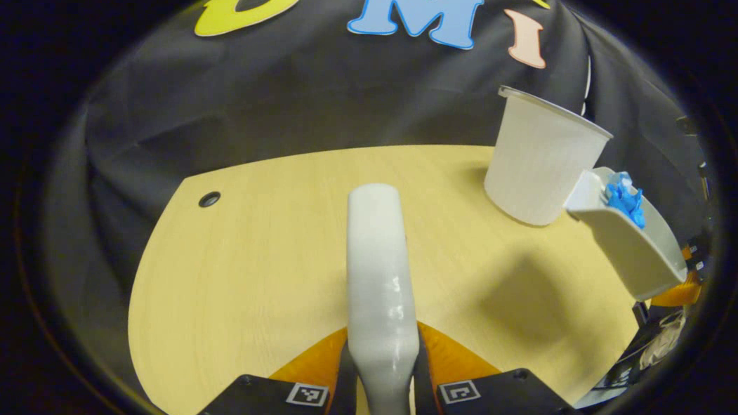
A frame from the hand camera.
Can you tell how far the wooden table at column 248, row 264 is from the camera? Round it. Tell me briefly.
0.31 m or so.
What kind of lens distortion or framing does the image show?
Wide fisheye view with dark, rounded edges
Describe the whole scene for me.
A gripper with orange fingers holds a smooth white handle-like object over a light wood tabletop. To the right stands a white bucket-like container, and next to it a white scoop-shaped piece holds something blue and crumpled. Dark fabric hangs behind the table, with large colorful letters along the top.
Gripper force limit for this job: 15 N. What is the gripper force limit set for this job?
15 N
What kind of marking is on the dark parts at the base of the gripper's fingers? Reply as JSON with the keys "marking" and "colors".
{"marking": "square fiducial-style tags", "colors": ["black", "white"]}
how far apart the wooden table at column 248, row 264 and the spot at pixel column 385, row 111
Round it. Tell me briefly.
Roughly 0.51 m in a straight line.
